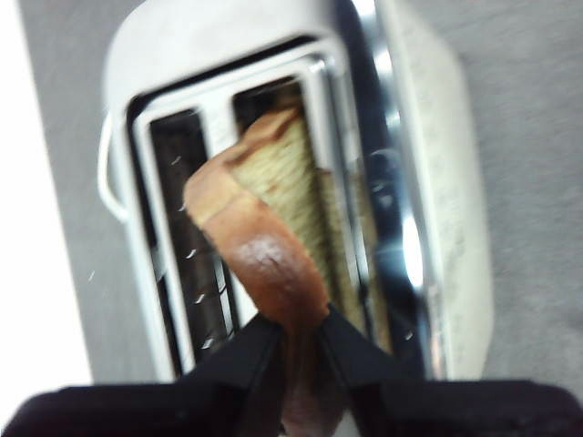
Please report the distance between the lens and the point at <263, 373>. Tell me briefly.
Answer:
About 0.089 m.
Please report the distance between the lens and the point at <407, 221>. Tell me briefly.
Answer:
About 0.145 m.
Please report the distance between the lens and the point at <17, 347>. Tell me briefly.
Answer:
About 0.509 m.
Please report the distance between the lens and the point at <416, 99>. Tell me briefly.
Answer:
About 0.159 m.
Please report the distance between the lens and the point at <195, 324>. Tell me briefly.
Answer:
About 0.219 m.
